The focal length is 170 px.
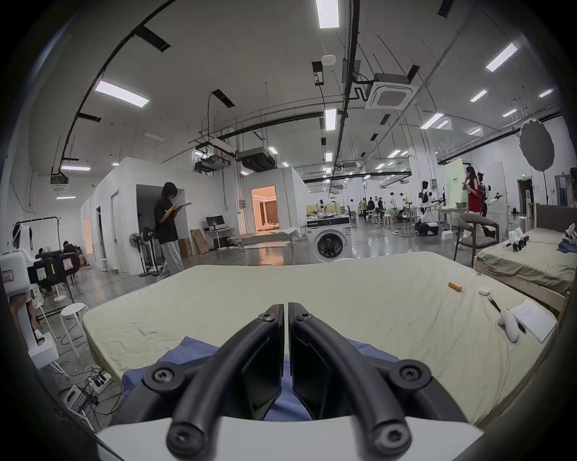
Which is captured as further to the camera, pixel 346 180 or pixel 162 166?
pixel 346 180

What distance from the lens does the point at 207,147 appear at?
581.7 cm

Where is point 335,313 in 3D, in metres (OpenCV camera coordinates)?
(0.172, 0.301, 0.564)

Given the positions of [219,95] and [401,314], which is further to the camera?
[219,95]

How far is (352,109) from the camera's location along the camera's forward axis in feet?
19.546

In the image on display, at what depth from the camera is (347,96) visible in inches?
124.29

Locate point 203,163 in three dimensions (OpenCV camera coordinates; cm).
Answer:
(-339.8, -269.0, 596.9)

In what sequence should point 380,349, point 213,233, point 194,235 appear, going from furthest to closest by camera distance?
point 213,233 > point 194,235 > point 380,349

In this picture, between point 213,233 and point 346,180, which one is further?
point 346,180

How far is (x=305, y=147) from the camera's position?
8.906 m

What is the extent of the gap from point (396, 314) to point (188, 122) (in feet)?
26.895

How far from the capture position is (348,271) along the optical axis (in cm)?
97.1

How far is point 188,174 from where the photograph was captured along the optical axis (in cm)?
542.1

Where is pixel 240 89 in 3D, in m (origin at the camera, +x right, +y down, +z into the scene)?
(-1.604, -4.708, 4.297)

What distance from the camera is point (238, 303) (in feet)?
2.352

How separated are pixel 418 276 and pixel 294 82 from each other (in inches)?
248.45

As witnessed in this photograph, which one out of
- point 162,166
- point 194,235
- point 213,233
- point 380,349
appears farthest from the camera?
point 213,233

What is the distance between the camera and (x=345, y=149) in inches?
340.23

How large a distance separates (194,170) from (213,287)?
6927mm

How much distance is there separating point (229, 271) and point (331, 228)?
1.482m

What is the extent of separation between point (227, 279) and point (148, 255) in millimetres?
5182

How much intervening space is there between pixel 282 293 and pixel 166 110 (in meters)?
7.273

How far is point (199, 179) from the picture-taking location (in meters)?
5.997
